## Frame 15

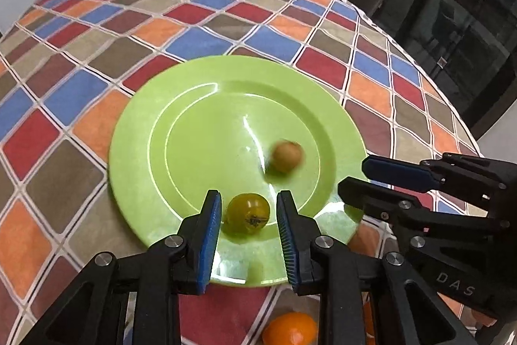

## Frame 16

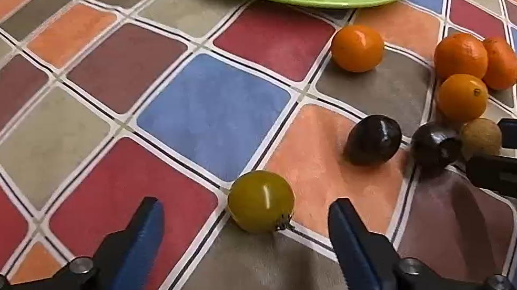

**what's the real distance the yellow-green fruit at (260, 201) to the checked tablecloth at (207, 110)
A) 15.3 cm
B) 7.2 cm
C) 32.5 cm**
B)

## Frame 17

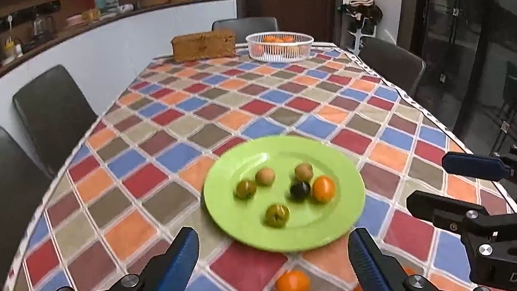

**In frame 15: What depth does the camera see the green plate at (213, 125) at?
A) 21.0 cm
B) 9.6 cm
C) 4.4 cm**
A)

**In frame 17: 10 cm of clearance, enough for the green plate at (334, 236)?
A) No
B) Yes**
A)

